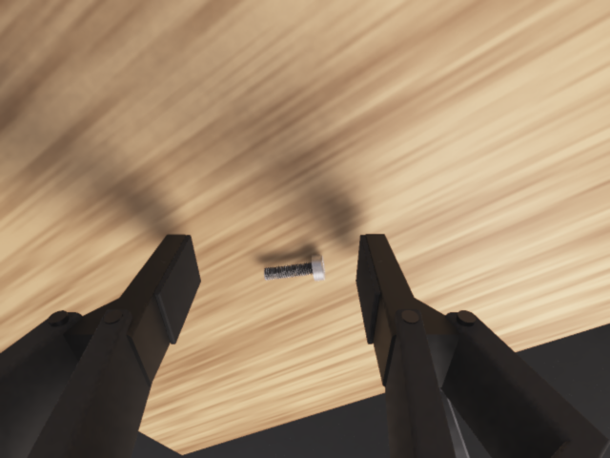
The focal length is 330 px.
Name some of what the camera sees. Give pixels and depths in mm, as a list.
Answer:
- bolt (298, 270): 144 mm

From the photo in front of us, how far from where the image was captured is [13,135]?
0.397ft

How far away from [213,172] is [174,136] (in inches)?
0.71

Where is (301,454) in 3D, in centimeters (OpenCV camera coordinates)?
(-2.0, 137.8, 203.0)

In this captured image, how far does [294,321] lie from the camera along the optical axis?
174 mm

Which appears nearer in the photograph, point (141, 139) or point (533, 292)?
point (141, 139)

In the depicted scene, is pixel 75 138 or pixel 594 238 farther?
pixel 594 238

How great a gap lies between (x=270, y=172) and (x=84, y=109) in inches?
2.65

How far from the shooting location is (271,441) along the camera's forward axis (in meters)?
1.941

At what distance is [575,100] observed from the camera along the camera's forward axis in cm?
11.1

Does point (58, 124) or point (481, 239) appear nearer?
point (58, 124)

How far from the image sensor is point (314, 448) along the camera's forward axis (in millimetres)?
1985

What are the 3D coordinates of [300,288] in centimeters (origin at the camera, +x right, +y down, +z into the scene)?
(-0.2, 2.9, 16.1)

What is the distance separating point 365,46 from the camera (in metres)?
0.103

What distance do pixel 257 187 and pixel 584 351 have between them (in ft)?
6.129

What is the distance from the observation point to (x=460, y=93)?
110 mm

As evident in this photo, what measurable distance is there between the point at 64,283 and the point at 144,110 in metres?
0.103

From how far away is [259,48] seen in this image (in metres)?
0.104
